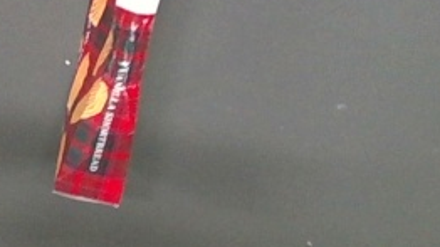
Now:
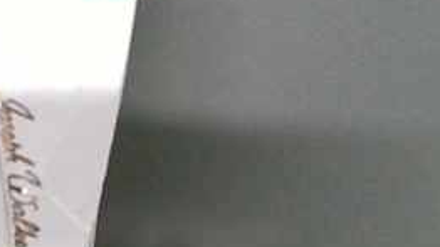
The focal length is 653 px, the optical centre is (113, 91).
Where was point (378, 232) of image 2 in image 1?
[283, 35]
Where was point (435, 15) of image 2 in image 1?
out of view
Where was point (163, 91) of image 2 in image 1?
out of view
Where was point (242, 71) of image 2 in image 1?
out of view
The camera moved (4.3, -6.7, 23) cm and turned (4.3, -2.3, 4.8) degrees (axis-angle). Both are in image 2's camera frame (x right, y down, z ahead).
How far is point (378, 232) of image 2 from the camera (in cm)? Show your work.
Same point in image 1: (283, 35)
Lens distortion: small
With the camera's turn undone = (283, 35) rotated by (-4.3, 2.3, -4.8) degrees = (307, 69)
Shift in y = 69 − 232 = -163 px
Pixels from centre = 69 − 91 = -22 px
Depth = (focal length × move down − pixels from centre × move ahead) ÷ shift = (653 × (-6.7) − (-22) × 23) ÷ (-163) = (-4375.1 − (-506)) ÷ (-163) = -3869.1 ÷ (-163) = 23.7 cm
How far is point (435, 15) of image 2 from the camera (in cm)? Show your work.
Same point in image 1: out of view, so can't triangulate
Estimated depth ≈ 21.7 cm
